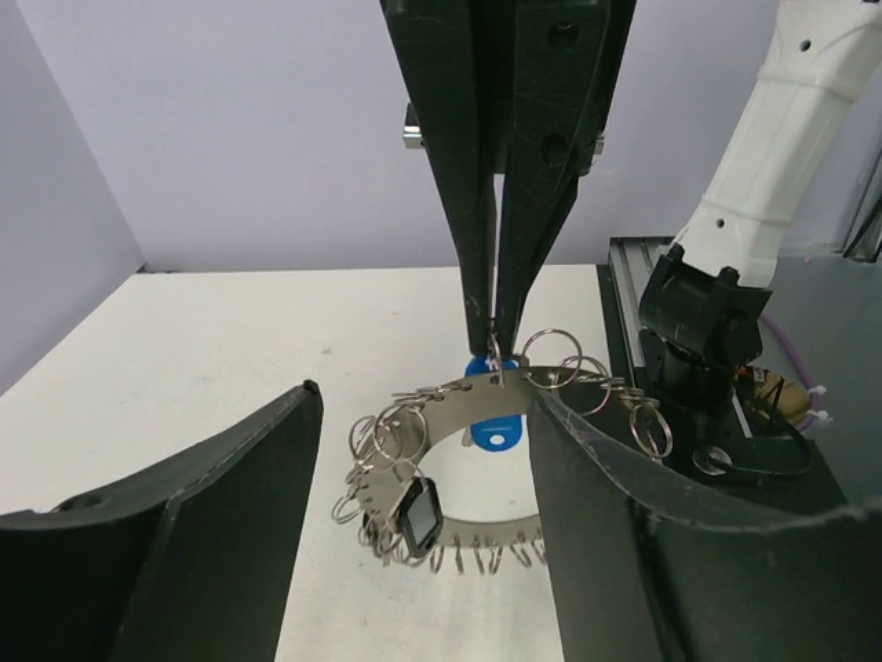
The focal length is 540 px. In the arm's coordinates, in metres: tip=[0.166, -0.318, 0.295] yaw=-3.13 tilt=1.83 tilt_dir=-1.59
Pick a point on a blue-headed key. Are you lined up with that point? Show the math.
Blue-headed key: at (494, 422)
Where the gripper would land if lowered straight down: below the image
Error right in the image: about 0.020 m
Error up in the image: about 0.037 m
Image right, in the arm's axes = (cos(yaw), sin(yaw)) = (cos(-3.13), sin(-3.13)) = (-1.000, -0.012)
Image up, in the arm's axes = (-sin(yaw), cos(yaw)) = (0.012, -1.000)
Move = error right * image right + error up * image up = 0.020 * (-1.000, -0.012) + 0.037 * (0.012, -1.000) = (-0.020, -0.037) m
Target = tip + move = (0.166, -0.318) + (-0.020, -0.037) = (0.146, -0.355) m
Distance to move = sqrt((-0.020)^2 + (-0.037)^2) = 0.042 m
Lined up (within 0.02 m)? 0.042 >= 0.02, so no
